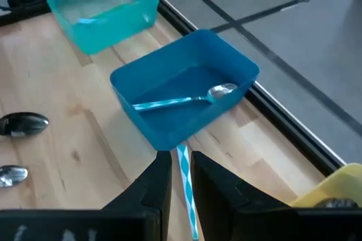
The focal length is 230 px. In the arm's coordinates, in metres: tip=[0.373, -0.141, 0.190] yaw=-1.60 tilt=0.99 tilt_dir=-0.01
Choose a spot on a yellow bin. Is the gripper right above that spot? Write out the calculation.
Yellow bin: at (353, 184)
Spot straight below the gripper: (177, 236)
Gap right in the picture ≈ 0.193 m
Gap up in the picture ≈ 0.043 m
Picture right, in the arm's axes = (cos(yaw), sin(yaw)) = (cos(-1.60), sin(-1.60)) = (-0.029, -1.000)
Picture up, in the arm's axes = (-sin(yaw), cos(yaw)) = (1.000, -0.029)
Move = gap right × picture right + gap up × picture up = 0.193 × (-0.029, -1.000) + 0.043 × (1.000, -0.029) = (0.037, -0.194) m
Goal = tip + move = (0.373, -0.141) + (0.037, -0.194) = (0.410, -0.335) m
Distance to move = √(0.037² + (-0.194)²) = 0.197 m
Lined up (within 0.02 m)? 0.197 ≥ 0.02, so no
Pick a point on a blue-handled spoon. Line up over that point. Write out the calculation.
Blue-handled spoon: at (186, 183)
Spot straight below the gripper: (177, 236)
Gap right in the picture ≈ 0.012 m
Gap up in the picture ≈ 0.058 m
Picture right, in the arm's axes = (cos(yaw), sin(yaw)) = (cos(-1.60), sin(-1.60)) = (-0.029, -1.000)
Picture up, in the arm's axes = (-sin(yaw), cos(yaw)) = (1.000, -0.029)
Move = gap right × picture right + gap up × picture up = 0.012 × (-0.029, -1.000) + 0.058 × (1.000, -0.029) = (0.058, -0.014) m
Goal = tip + move = (0.373, -0.141) + (0.058, -0.014) = (0.431, -0.155) m
Distance to move = √(0.058² + (-0.014)²) = 0.060 m
Lined up already (within 0.02 m)? 0.060 ≥ 0.02, so no
